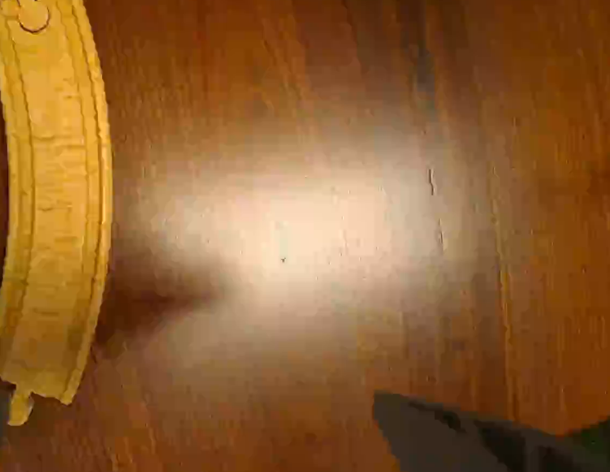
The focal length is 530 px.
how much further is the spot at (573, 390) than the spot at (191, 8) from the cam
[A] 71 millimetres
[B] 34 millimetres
[A] 71 millimetres
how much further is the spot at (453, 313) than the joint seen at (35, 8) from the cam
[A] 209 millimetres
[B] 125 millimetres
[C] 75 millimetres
[C] 75 millimetres
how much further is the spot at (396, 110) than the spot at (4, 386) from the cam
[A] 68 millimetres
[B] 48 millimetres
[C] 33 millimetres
[B] 48 millimetres
